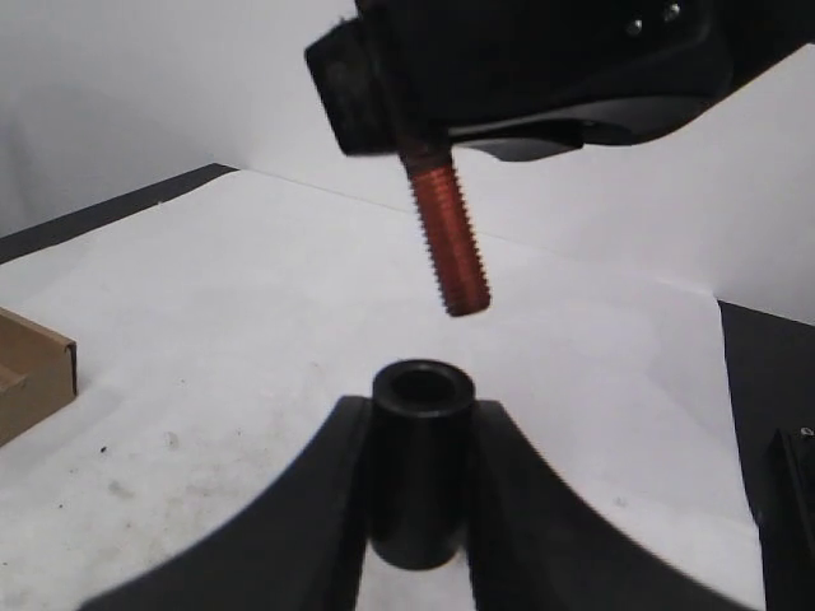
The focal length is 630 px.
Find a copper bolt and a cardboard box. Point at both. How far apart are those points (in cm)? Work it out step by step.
Copper bolt: pixel (439, 200), depth ≈ 10.3 cm
Cardboard box: pixel (38, 359), depth ≈ 39.9 cm
Offset in the image plane ≈ 24.6 cm
Depth offset = 39.9 - 10.3 = 29.6 cm
Total distance = √(offset in the image plane² + depth offset²) = √(24.6² + 29.6²) = 38.5 cm
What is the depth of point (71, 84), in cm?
87.7
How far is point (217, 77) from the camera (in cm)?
78.4
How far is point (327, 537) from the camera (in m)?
0.073
